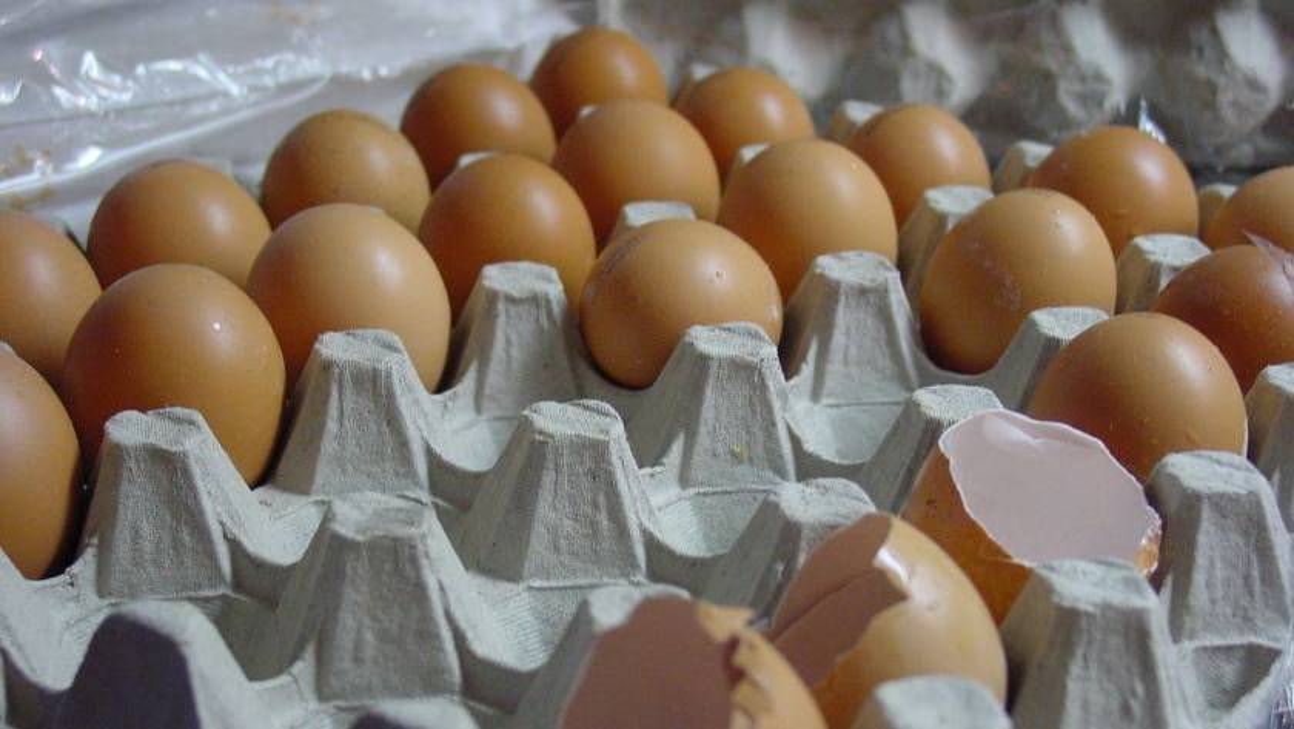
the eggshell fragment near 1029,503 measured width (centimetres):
4.4
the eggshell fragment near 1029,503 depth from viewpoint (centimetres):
40.0
